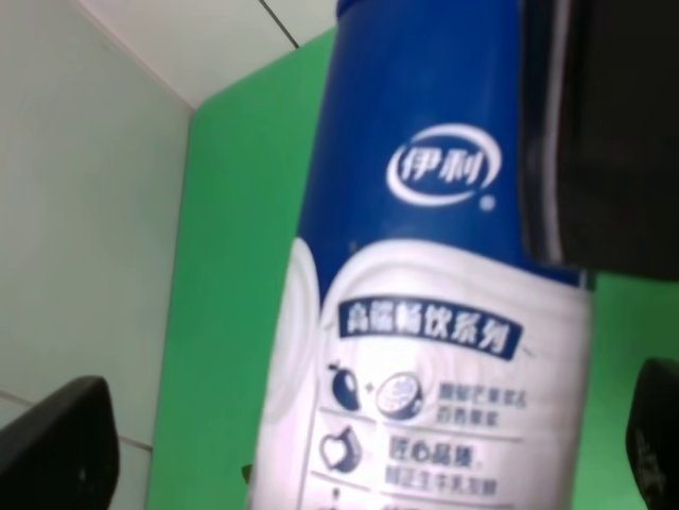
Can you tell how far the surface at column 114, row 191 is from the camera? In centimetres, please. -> 57.3 centimetres.
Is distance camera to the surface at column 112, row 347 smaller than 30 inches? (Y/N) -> Y.
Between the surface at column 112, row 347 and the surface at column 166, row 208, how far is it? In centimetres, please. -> 15.1 centimetres.
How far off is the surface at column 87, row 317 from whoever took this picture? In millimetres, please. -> 514 millimetres.
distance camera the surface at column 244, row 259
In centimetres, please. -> 52.4 centimetres.
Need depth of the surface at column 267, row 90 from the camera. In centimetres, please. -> 59.6 centimetres.
